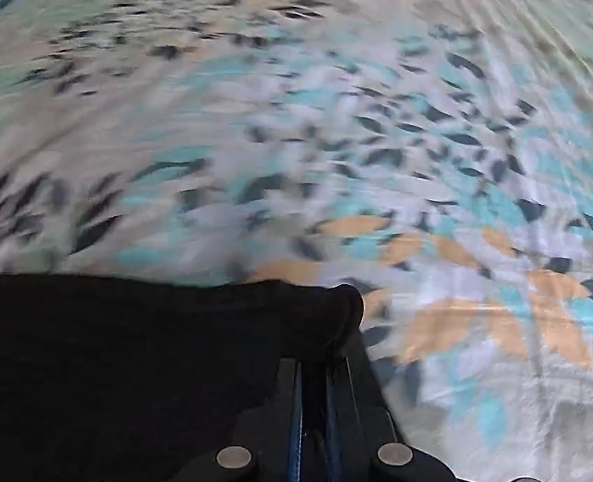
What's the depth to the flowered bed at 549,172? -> about 31.0 cm
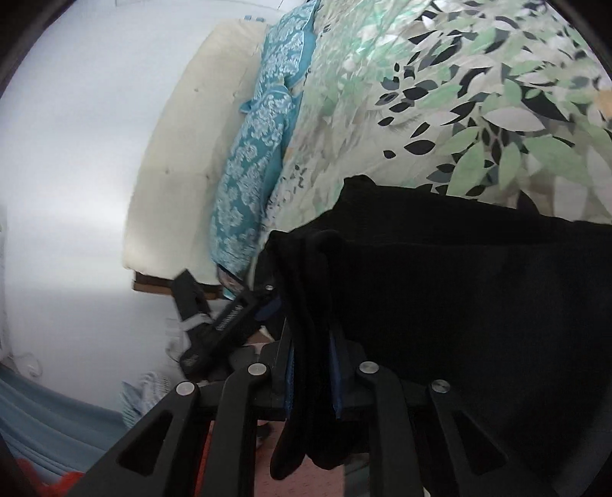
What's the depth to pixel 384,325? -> about 12.3 cm
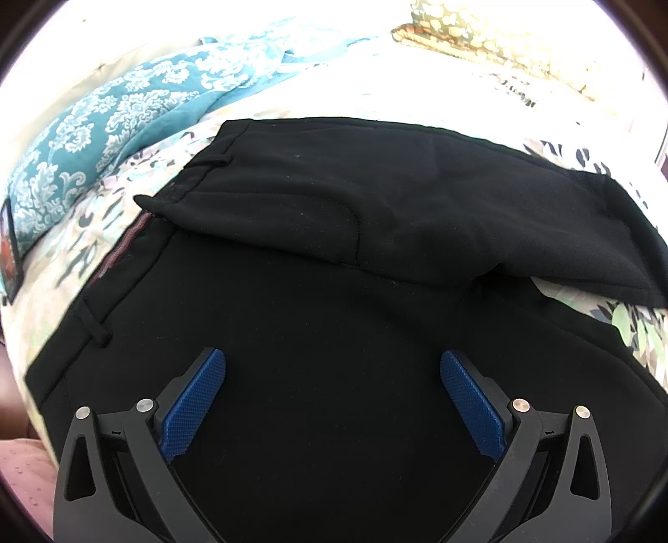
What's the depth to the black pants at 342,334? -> about 10.7 cm
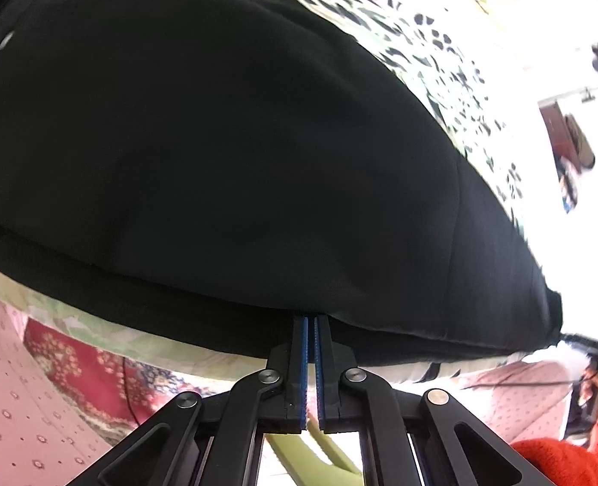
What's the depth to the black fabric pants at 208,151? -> about 12.2 cm
